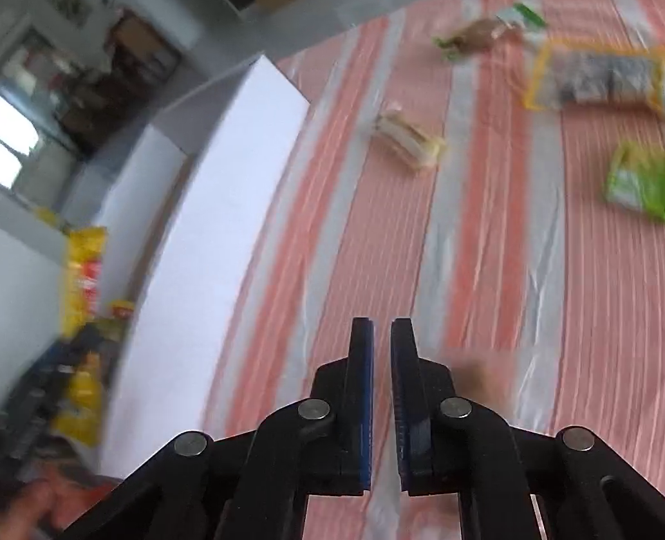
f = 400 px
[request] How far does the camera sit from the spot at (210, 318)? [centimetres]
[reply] 36.4cm
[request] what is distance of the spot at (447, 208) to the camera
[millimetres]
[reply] 294mm
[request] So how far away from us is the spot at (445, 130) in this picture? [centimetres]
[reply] 32.8cm
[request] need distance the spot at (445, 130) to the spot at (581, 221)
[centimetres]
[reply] 15.4cm
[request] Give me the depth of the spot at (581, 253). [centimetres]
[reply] 21.6cm
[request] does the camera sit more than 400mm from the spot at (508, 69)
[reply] Nope
